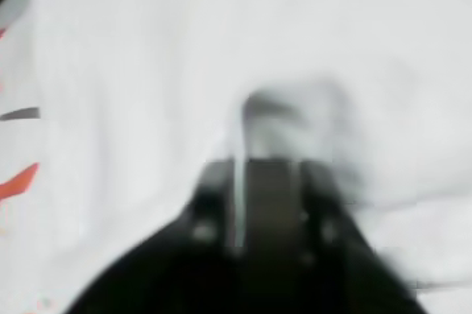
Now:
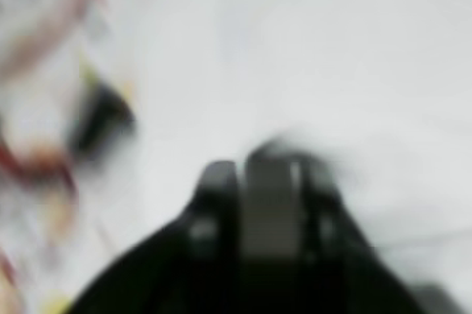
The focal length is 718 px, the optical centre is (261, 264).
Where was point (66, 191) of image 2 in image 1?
out of view
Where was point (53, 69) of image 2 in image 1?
out of view
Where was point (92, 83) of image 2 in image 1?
out of view
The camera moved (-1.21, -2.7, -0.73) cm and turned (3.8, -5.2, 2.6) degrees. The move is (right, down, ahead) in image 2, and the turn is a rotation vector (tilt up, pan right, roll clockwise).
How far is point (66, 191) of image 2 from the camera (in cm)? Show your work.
Match in image 1: out of view, so can't triangulate
Depth ≈ 24.6 cm
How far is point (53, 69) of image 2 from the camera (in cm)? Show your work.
Match in image 1: out of view, so can't triangulate
Depth ≈ 27.2 cm
